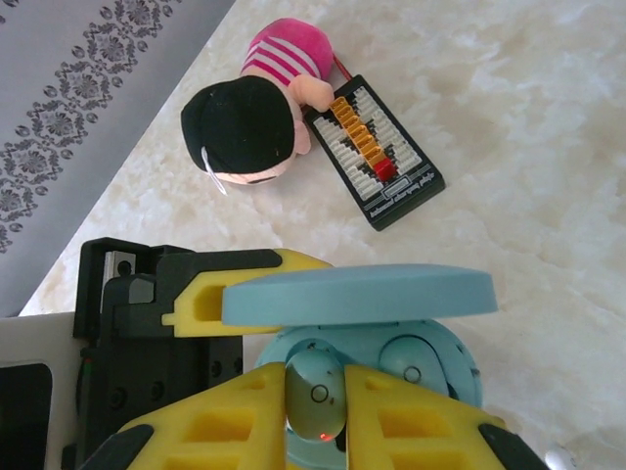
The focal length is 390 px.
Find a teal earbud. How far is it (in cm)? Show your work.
Position in the image: (315, 406)
Opposite edges: (312, 348), (318, 439)
Size in the image = sqrt((318 - 312)^2 + (439 - 348)^2) = 91 px
True size: about 2.1 cm
Depth = focal length * true size / size in the image = 390 * 2.1 / 91 = 9.0 cm
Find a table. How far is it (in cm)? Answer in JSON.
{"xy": [548, 147], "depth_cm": 28.5}
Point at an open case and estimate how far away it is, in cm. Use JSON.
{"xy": [430, 357], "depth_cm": 9.2}
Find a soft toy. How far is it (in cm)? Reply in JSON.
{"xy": [256, 110], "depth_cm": 31.8}
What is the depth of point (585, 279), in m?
0.25
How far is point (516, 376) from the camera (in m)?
0.25
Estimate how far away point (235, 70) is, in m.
0.48
